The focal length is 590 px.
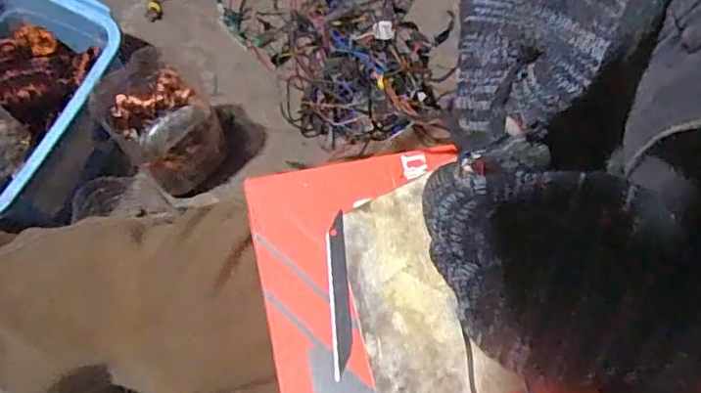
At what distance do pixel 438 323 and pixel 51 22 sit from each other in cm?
64.8

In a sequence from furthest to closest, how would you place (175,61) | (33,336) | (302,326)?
1. (175,61)
2. (33,336)
3. (302,326)

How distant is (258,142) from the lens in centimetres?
79.2

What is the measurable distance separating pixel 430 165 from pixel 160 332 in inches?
7.33

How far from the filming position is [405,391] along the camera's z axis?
0.281m

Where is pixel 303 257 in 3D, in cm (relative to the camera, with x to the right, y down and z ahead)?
(-2.4, 3.1, 29.8)

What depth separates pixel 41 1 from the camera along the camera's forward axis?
697mm

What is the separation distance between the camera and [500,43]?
0.802 feet

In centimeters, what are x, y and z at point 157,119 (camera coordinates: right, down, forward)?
(-21.6, -8.6, 66.4)

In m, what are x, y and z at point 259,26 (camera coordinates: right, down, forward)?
(-0.128, -0.241, 0.842)

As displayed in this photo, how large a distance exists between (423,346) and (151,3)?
72.4 centimetres

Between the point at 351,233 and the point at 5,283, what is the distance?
1.142 ft

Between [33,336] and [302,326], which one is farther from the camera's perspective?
[33,336]

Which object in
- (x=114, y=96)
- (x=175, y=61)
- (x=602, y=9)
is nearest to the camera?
(x=602, y=9)

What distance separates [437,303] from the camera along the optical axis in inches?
11.65

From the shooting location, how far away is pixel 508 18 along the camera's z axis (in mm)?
242

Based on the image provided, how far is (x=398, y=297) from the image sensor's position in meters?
0.295

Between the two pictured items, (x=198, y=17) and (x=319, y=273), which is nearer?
(x=319, y=273)

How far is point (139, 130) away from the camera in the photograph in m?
0.654

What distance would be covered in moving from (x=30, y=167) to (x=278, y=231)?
1.413ft

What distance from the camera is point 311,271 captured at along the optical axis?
29.6cm

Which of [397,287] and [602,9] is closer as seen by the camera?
[602,9]

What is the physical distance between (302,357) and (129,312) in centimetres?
14.1
